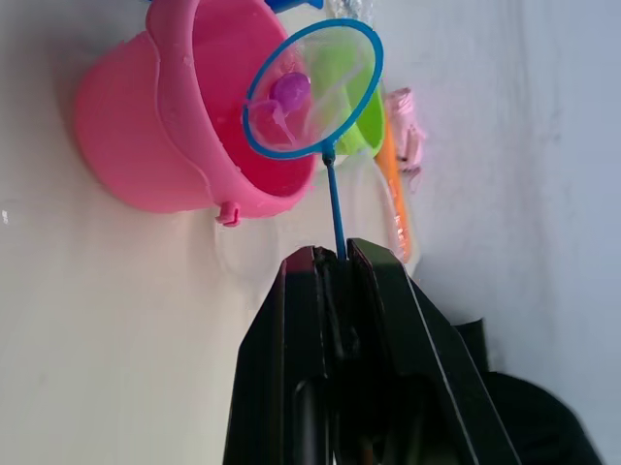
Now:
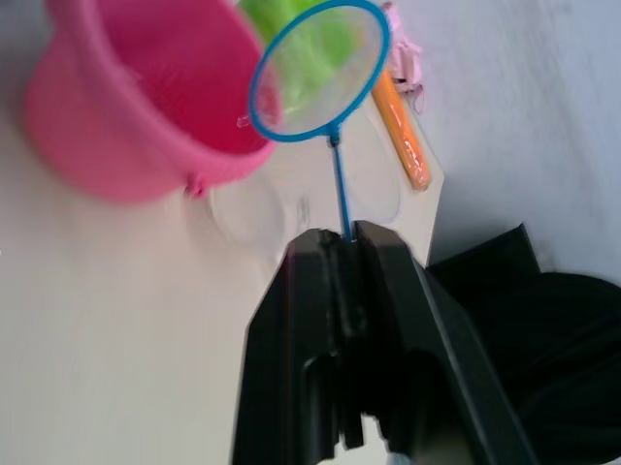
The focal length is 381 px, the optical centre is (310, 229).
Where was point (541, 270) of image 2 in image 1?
[490, 368]
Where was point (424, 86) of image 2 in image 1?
[422, 169]
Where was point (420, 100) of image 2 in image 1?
[416, 180]
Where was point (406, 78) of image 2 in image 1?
[407, 158]
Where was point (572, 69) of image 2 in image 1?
[553, 190]
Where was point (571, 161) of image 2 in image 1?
[537, 271]
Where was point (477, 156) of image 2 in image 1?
[455, 245]
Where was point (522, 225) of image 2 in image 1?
[481, 320]
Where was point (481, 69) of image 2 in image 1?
[476, 168]
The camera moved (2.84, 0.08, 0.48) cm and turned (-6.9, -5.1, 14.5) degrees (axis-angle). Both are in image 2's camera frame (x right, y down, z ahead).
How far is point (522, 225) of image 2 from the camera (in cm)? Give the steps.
Same point in image 1: (481, 320)
Lens distortion: small
Without the rotation = (481, 320) rotated by (6.9, 5.1, -14.5) degrees = (533, 225)
Shift in x = 533 - 522 = 11 px
Pixels from centre = 533 - 310 = 223 px
Depth = (focal length · move right - pixels from centre · move ahead) / shift = (381 · 2.84 - 223 · 0.48) / 11 = (1082.04 - 107.04) / 11 = 975 / 11 = 88.6 cm
